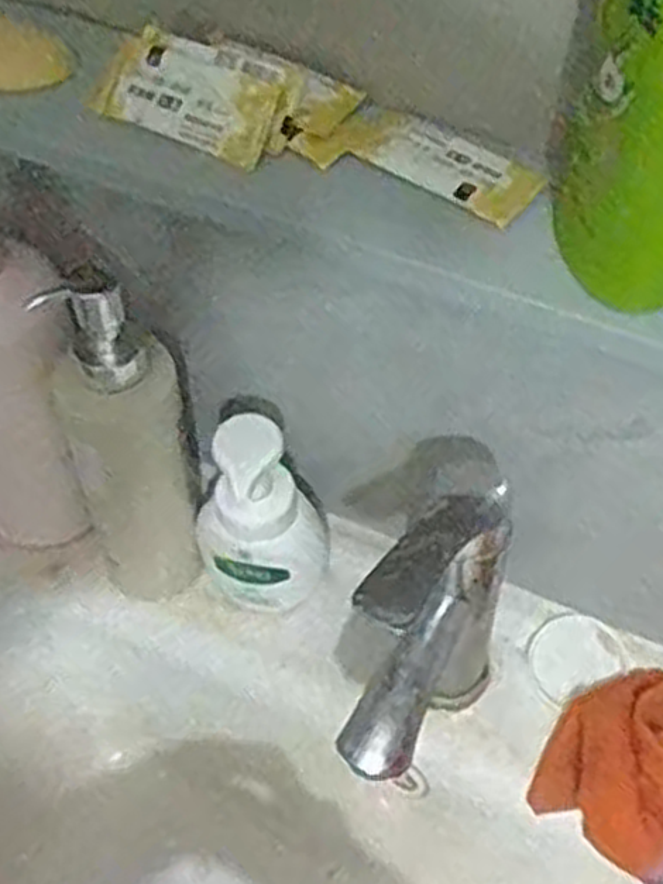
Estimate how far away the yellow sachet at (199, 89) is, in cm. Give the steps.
Edges: (111, 63), (273, 126)
Physical span ≈ 6.8 cm
Span in the image = sqrt((273 - 111)^2 + (126 - 63)^2) = 174 px
Focal length ≈ 1060 px
Depth = focal length * physical span / span in the image = 1060 * 6.8 / 174 = 41.4 cm
